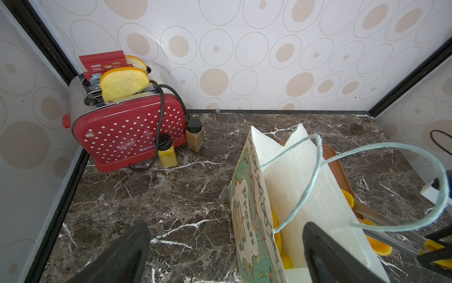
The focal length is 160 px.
L/R offset to the red dotted toaster near x=113, y=129:
Left by 9.7 in.
fingertips to the red dotted toaster near x=113, y=129 along approach axis:
10.5 in.
